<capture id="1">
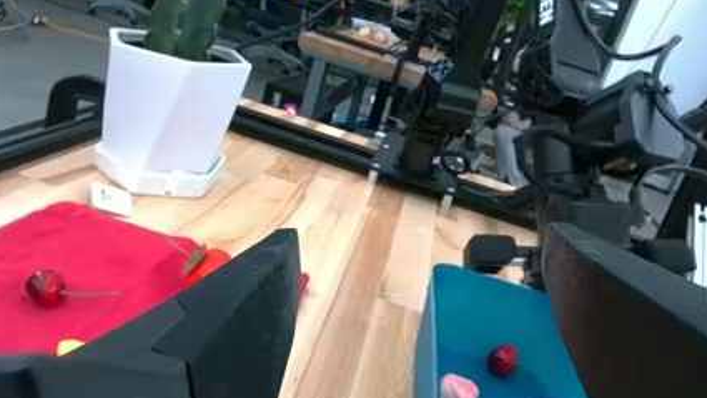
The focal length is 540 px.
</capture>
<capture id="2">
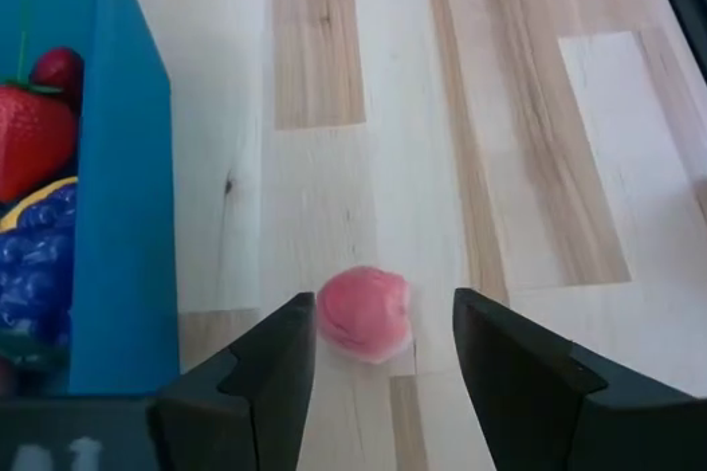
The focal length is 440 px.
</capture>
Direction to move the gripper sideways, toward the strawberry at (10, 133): left.
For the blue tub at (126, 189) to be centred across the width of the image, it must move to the right.
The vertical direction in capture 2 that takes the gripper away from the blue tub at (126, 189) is down.
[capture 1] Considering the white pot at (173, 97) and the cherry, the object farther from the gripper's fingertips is the white pot.
